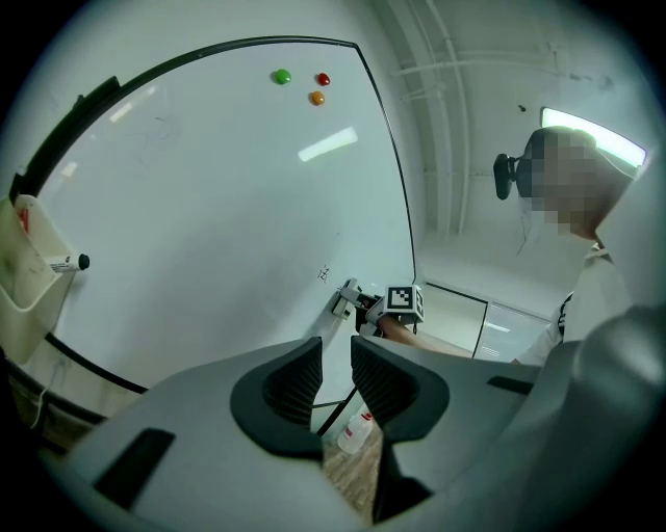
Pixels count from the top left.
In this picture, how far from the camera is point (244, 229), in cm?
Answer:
around 21.2 centimeters
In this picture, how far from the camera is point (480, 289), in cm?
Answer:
around 172.5 centimeters
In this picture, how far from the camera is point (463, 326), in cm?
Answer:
around 226.9 centimeters
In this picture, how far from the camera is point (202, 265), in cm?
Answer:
around 17.8 centimeters
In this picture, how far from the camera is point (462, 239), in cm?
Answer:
around 220.0 centimeters
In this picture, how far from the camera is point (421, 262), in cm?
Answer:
around 232.1 centimeters
